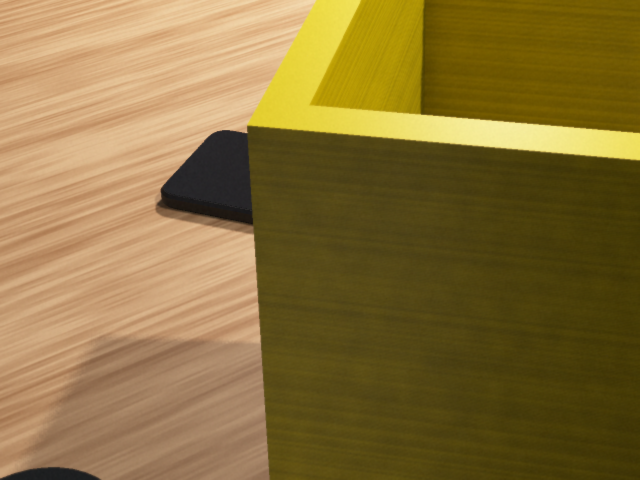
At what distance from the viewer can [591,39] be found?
0.503m

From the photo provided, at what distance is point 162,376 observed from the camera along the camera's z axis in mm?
604

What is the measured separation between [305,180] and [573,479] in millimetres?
109

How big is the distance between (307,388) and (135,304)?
287 mm

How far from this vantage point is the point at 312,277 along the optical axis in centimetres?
35.2

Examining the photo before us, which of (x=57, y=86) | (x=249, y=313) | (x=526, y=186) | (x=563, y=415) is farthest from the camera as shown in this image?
(x=57, y=86)

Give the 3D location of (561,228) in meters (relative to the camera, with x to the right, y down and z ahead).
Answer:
(0.056, -0.003, 0.328)

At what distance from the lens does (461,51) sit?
0.517m

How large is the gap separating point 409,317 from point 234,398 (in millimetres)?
249

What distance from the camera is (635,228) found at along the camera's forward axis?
12.73 inches

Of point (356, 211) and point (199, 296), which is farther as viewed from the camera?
point (199, 296)

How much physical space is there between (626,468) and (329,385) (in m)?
0.079

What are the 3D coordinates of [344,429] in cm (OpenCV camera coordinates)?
(0.7, 5.1, 37.8)

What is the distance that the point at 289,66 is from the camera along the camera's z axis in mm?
357

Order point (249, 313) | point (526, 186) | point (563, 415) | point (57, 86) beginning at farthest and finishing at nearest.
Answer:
point (57, 86)
point (249, 313)
point (563, 415)
point (526, 186)

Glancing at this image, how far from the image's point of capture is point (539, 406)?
0.358 m

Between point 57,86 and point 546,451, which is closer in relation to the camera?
point 546,451

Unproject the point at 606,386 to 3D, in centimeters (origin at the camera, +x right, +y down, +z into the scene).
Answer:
(7.1, 3.6, 35.0)

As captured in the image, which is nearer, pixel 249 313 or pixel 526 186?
pixel 526 186

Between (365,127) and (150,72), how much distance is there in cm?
53.1

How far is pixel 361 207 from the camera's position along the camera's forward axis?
0.337m

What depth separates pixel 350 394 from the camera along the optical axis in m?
0.370

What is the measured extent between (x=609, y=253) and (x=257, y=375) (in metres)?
0.295
